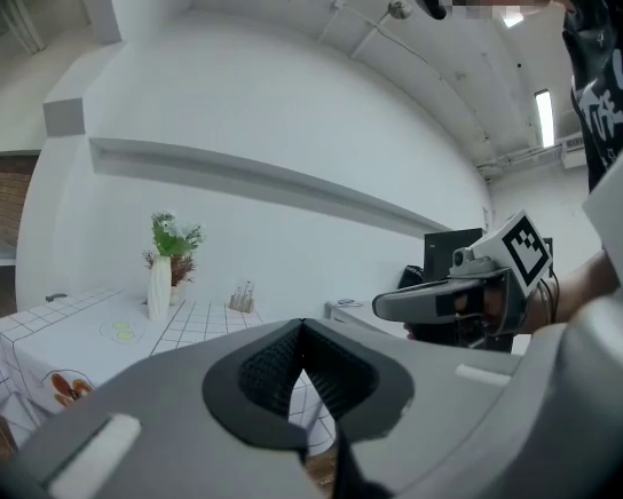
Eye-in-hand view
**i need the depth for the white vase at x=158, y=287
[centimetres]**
40.4 cm

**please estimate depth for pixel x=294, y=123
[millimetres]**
890 mm

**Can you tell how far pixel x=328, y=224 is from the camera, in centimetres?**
113.4 cm

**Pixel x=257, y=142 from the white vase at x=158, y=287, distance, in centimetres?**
80.4 cm

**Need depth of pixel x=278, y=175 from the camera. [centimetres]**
94.2 cm

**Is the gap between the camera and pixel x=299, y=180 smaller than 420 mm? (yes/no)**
No

